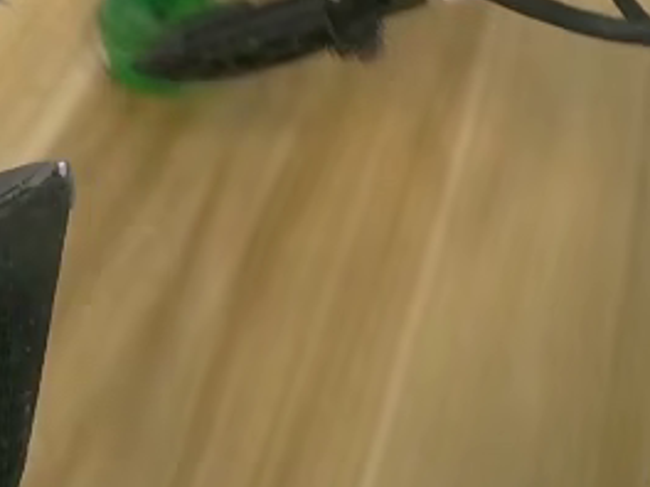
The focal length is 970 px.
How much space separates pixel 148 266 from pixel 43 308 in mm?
227

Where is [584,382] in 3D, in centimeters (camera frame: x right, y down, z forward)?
(7.9, 4.2, 30.3)

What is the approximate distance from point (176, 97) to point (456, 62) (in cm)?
10.8

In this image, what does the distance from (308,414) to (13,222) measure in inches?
8.48

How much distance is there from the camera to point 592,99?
1.188 feet

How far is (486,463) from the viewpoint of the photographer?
0.29m

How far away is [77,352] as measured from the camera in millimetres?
303

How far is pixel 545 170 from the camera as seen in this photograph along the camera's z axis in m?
0.34

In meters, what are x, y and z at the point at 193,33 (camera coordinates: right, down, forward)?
(-0.042, -0.067, 0.306)

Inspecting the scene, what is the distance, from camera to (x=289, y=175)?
0.34 meters

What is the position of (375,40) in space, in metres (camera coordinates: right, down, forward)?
(0.016, -0.063, 0.296)

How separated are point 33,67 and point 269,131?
0.303ft

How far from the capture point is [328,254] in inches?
12.76

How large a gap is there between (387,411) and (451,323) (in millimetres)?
36

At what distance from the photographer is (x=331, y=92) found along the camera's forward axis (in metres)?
0.36

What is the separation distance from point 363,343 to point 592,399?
0.07m

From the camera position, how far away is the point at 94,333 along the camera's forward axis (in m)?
0.31

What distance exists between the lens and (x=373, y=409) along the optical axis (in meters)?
0.30
